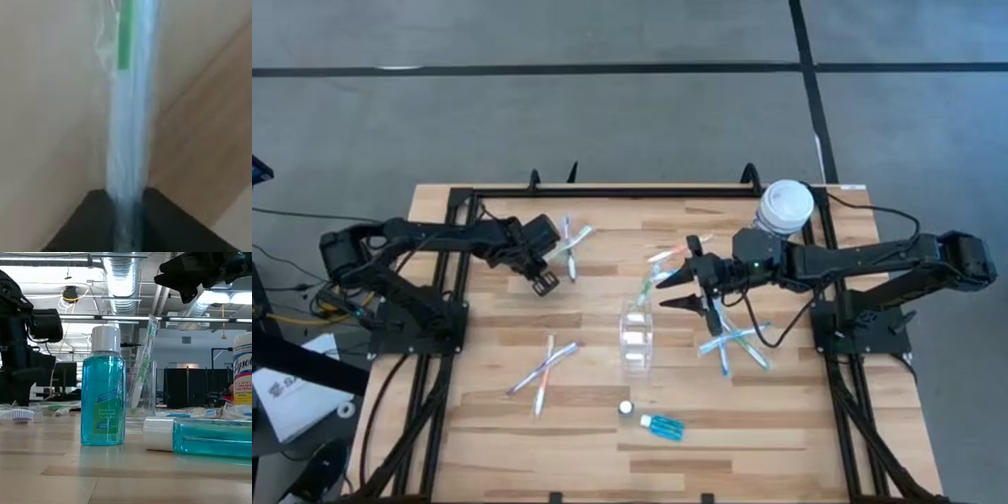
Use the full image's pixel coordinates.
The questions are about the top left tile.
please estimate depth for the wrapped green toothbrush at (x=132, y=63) The camera is 0.115 meters from the wrapped green toothbrush at (x=132, y=63).
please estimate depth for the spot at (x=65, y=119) The camera is 0.117 meters from the spot at (x=65, y=119).
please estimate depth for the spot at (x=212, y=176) The camera is 0.117 meters from the spot at (x=212, y=176).
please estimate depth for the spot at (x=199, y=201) The camera is 0.118 meters from the spot at (x=199, y=201).
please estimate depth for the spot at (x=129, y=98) The camera is 0.115 meters from the spot at (x=129, y=98).
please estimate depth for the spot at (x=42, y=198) The camera is 0.119 meters from the spot at (x=42, y=198).
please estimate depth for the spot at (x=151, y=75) 0.115 meters.
